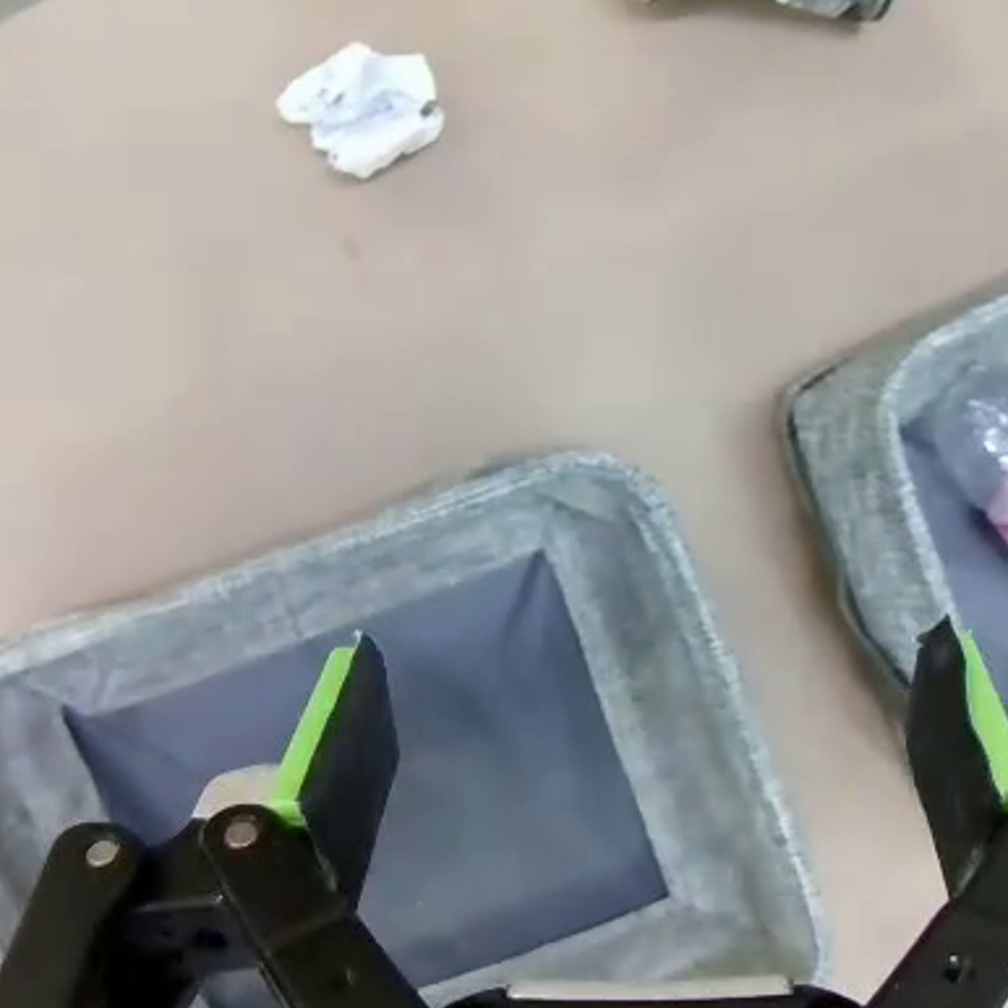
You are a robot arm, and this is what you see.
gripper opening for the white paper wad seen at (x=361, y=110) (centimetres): 5.6
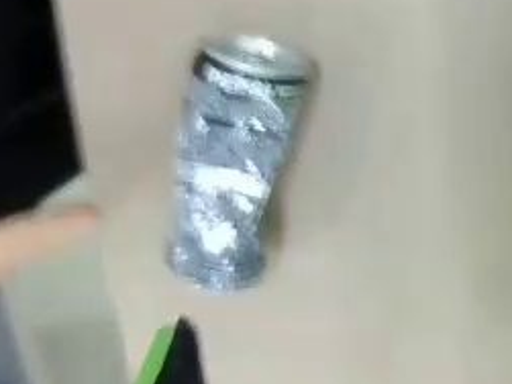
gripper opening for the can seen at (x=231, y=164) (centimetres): 4.9
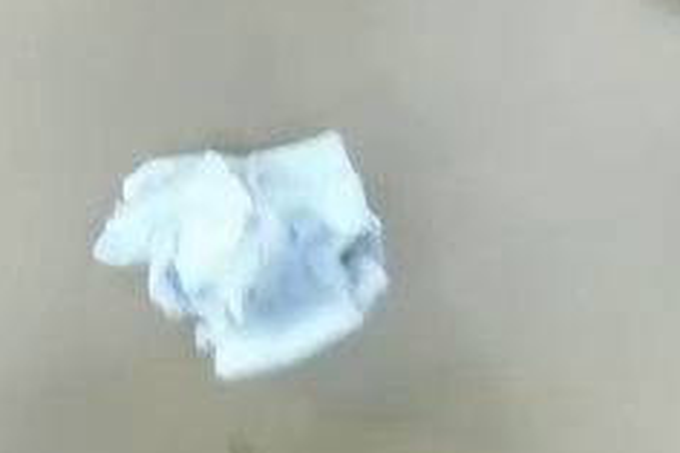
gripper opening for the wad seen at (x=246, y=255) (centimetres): 5.4
